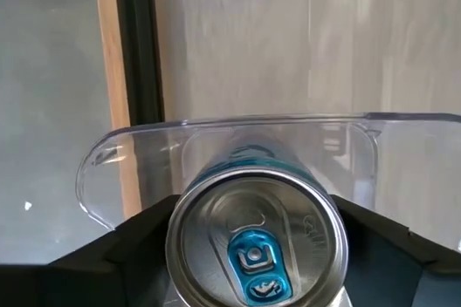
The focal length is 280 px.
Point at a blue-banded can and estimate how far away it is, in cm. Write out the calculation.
Position in the image: (257, 244)
Edge pixels: (169, 222), (341, 222)
Size in pixels = 341 - 169 = 172 px
Real size ≈ 4.6 cm
Distance = focal length · real size / size in pixels = 280 · 4.6 / 172 = 7.5 cm
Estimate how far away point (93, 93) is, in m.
0.210
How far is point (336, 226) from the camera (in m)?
0.075
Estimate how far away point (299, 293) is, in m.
0.077
